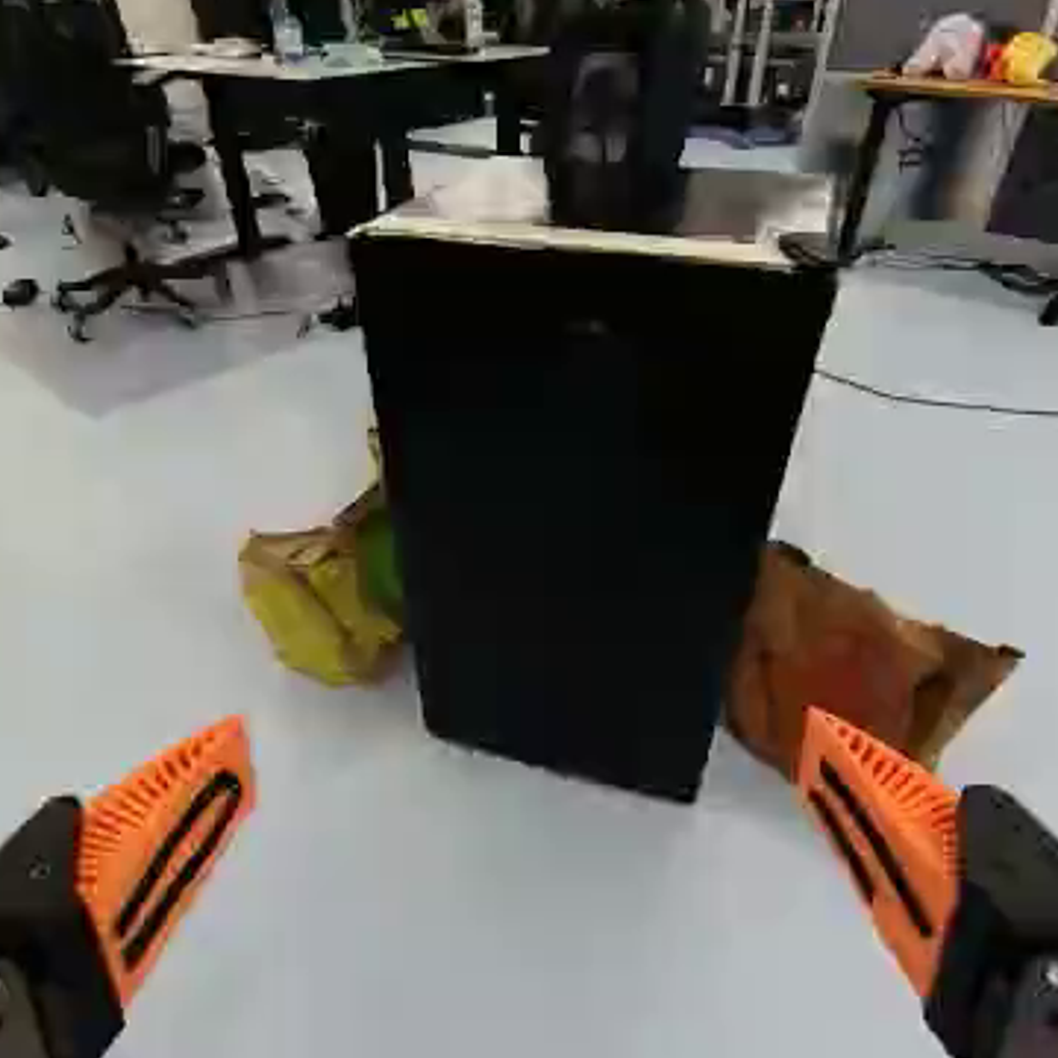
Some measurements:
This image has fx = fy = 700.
From this photo, how wide is the black fridge? [mm]
Approximately 457 millimetres.
how far between the brown paper bag at column 868, row 665 and the yellow bag at column 318, row 603
[mm]
Approximately 885 millimetres.
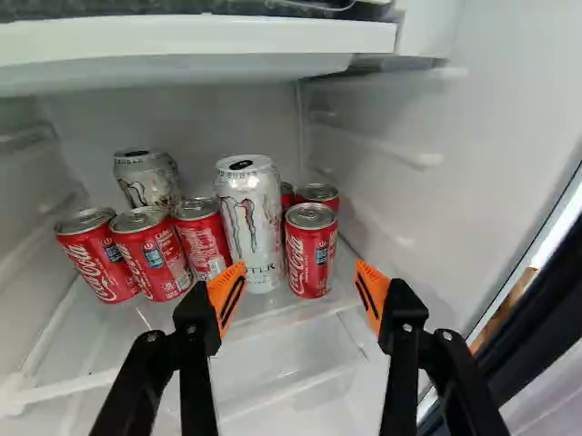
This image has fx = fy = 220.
From this photo, how wide is the short red can at column 309, row 250? [mm]
Approximately 53 millimetres.
how far between the white ledge and the short red can at column 309, row 250
[mm]
Approximately 175 millimetres.
